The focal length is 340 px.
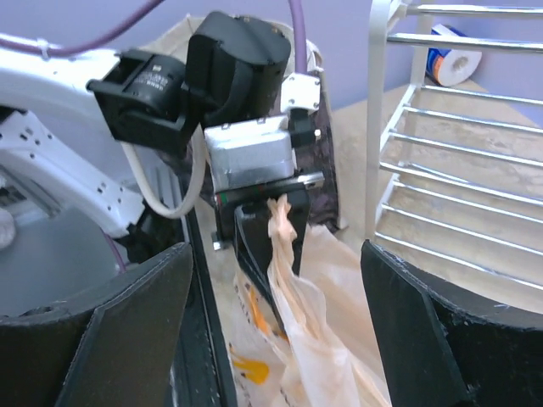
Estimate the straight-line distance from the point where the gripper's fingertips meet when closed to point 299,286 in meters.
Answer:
0.10

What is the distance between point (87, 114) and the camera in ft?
0.94

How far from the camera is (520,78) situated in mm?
672

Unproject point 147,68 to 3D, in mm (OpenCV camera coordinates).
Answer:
(-111, -119, 279)

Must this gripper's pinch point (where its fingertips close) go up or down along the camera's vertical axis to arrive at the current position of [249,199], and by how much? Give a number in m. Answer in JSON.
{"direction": "up", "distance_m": 0.024}

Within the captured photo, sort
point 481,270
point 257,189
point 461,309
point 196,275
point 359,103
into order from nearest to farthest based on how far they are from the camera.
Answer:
point 461,309 → point 257,189 → point 481,270 → point 196,275 → point 359,103

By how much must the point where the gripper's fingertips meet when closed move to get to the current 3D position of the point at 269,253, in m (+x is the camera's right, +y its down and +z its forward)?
(-0.005, 0.015, 0.092)

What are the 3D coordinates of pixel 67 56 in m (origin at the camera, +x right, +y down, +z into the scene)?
(-0.185, -0.133, 0.289)

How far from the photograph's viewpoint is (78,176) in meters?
0.43

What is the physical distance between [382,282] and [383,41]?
0.25 m

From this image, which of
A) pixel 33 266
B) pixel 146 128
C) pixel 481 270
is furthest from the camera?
pixel 33 266

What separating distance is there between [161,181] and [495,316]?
2.506ft

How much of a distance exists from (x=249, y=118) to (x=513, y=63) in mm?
699

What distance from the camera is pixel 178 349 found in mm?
513

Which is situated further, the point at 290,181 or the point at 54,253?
the point at 54,253

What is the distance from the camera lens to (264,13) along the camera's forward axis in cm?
63.6

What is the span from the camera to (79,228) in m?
0.72

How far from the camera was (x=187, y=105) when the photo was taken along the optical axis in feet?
0.89

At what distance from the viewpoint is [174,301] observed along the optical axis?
0.12 meters

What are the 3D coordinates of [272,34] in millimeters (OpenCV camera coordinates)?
(-4, -124, 235)

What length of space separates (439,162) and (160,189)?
0.59m

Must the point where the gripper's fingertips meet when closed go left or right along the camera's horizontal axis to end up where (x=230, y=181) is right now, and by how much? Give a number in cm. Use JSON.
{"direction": "left", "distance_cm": 2.6}

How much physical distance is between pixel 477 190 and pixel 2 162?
2.309 feet

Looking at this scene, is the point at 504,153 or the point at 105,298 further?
the point at 504,153

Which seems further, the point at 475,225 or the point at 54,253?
the point at 54,253

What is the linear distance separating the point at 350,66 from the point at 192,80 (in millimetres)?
622

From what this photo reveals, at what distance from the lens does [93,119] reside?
0.29 meters
